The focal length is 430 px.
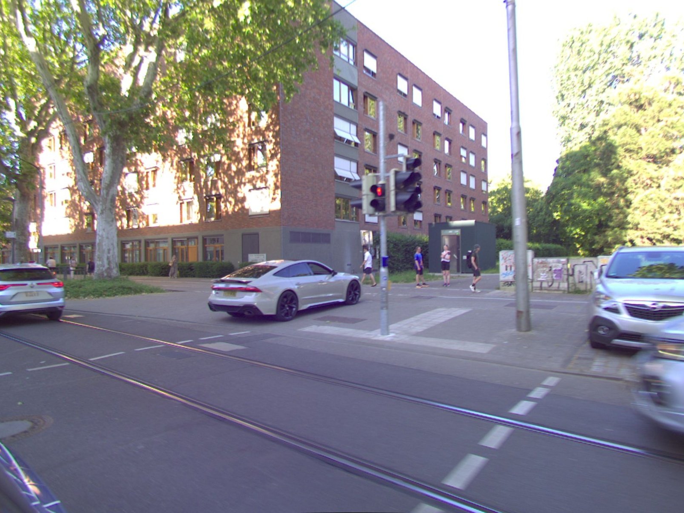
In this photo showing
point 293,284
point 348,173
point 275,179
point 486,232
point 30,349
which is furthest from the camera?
point 348,173

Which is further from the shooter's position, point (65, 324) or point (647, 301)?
point (65, 324)

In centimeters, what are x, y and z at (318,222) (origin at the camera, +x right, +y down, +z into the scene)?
(-171, -237, 3111)

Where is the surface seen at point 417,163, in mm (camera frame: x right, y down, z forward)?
(1466, -1753, 8234)

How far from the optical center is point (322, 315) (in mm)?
11433

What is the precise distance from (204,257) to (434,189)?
1028 inches

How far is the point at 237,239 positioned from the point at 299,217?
4.85 metres

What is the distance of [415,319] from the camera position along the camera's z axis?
10.2 meters

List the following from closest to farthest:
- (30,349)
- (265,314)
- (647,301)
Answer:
(647,301)
(30,349)
(265,314)

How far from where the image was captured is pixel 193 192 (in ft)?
110

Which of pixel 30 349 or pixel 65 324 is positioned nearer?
pixel 30 349

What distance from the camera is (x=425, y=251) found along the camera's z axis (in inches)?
1058

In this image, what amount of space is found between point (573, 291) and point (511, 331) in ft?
24.5

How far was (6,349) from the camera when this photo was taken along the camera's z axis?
769 cm

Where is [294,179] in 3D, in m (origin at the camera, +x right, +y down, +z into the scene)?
(-3.22, -5.08, 29.18)

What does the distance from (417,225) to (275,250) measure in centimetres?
2022

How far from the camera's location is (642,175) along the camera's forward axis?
3098 centimetres

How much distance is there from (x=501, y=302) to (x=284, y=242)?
58.2ft

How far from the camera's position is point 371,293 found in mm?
16839

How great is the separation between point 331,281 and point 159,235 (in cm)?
2901

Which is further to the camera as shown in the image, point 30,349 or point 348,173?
point 348,173

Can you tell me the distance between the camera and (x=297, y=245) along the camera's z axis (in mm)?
29278

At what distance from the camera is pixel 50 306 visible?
9991mm
